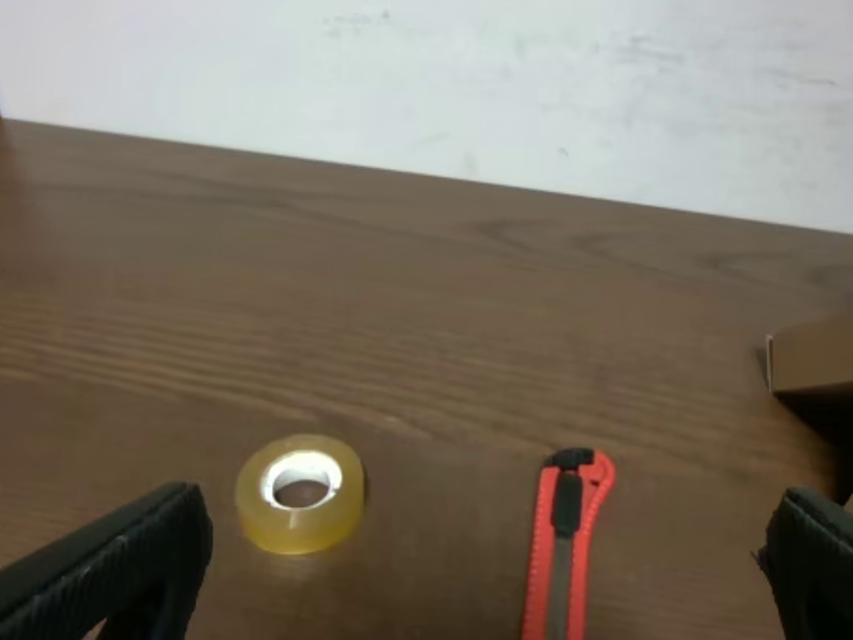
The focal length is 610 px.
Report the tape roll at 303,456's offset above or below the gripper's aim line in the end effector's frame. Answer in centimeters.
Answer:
down: 12.0 cm
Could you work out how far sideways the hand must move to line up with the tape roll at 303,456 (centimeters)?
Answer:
left: 8.6 cm
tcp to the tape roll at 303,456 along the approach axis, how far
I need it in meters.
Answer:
0.157 m
